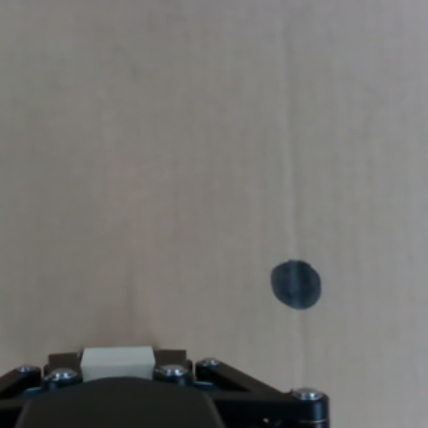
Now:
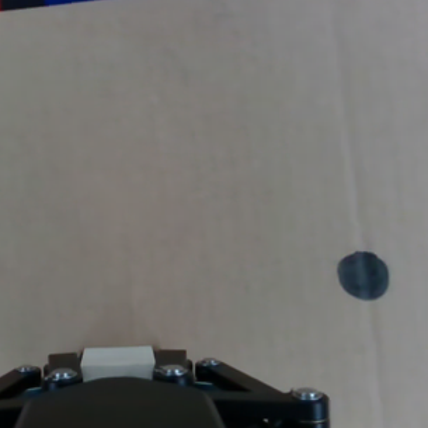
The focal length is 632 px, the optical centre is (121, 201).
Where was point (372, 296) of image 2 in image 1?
[304, 305]
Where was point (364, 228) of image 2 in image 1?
[299, 236]
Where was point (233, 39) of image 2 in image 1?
[185, 43]
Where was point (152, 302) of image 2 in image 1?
[88, 297]
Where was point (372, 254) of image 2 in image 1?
[305, 263]
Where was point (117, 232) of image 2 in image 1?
[58, 225]
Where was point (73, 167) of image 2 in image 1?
[18, 158]
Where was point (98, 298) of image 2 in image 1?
[35, 290]
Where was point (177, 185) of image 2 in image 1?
[121, 183]
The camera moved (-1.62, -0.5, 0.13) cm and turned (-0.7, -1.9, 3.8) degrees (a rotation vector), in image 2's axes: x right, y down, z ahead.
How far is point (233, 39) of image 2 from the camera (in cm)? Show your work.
Same point in image 1: (185, 43)
Lens distortion: small
Corrected for the turn = (185, 43) rotated by (0.7, 1.9, -3.8) degrees = (196, 30)
Shift in x = 196 - 233 = -37 px
Pixels from centre = 196 - 121 = 75 px
Depth = (focal length * move right - pixels from centre * move ahead) / shift = (632 * (-1.62) - 75 * 0.13) / (-37) = (-1023.84 - 9.75) / (-37) = -1033.59 / (-37) = 27.9 cm
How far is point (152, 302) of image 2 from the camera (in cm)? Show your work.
Same point in image 1: (88, 297)
Lens distortion: small
Corrected for the turn = (88, 297) rotated by (0.7, 1.9, -3.8) degrees = (115, 290)
Shift in x = 115 - 152 = -37 px
Pixels from centre = 115 - 121 = -6 px
Depth = (focal length * move right - pixels from centre * move ahead) / shift = (632 * (-1.62) - (-6) * 0.13) / (-37) = (-1023.84 - (-0.78)) / (-37) = -1023.06 / (-37) = 27.7 cm
